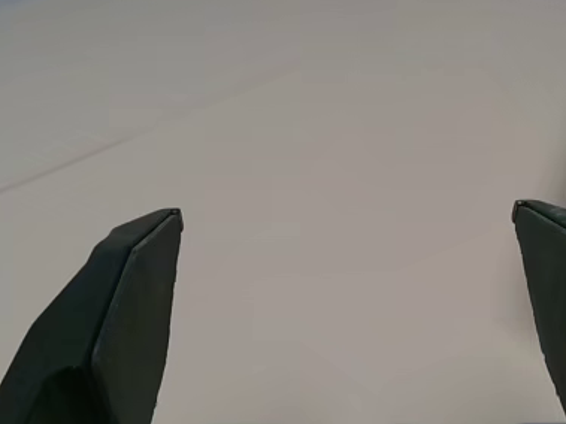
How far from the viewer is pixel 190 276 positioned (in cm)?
29.9

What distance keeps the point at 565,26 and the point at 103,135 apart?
356mm

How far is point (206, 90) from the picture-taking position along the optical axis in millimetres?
468

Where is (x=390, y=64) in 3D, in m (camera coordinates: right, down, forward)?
(0.081, -0.111, 0.438)

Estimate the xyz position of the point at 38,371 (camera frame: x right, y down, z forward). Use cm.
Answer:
(-3.2, 2.1, 7.8)

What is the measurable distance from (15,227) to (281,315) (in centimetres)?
19.6

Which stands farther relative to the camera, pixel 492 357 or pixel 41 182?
pixel 41 182

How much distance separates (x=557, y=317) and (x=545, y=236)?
0.047 ft

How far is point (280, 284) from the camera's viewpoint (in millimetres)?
281

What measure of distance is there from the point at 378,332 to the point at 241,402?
6.3 centimetres

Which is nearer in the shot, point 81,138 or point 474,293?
point 474,293

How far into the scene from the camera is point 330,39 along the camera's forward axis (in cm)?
49.6

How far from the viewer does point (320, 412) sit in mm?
224

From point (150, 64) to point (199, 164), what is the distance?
196 mm

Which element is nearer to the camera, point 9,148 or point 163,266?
point 163,266

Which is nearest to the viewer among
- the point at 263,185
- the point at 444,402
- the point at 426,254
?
the point at 444,402

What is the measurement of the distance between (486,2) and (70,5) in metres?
0.512

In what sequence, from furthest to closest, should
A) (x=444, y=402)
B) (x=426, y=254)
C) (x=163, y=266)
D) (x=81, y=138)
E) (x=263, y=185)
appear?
(x=81, y=138) > (x=263, y=185) > (x=426, y=254) > (x=444, y=402) > (x=163, y=266)

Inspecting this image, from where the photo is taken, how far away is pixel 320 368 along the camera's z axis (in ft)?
0.787

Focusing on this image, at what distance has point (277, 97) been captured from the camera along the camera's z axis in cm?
43.3

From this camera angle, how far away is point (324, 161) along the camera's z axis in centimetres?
35.5

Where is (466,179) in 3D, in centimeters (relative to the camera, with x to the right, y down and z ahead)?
(9.9, -1.7, 31.3)

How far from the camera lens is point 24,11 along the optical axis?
0.767 meters
